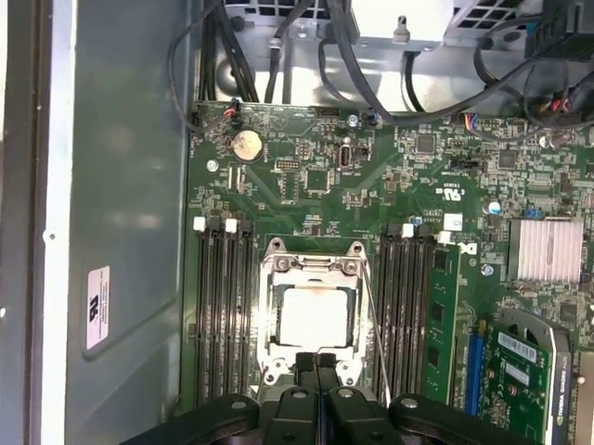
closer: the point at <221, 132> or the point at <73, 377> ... The point at <73, 377>
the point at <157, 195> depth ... 8.0in
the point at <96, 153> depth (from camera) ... 5.3in
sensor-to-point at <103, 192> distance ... 5.6in
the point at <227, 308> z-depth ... 9.9in
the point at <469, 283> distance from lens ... 10.1in
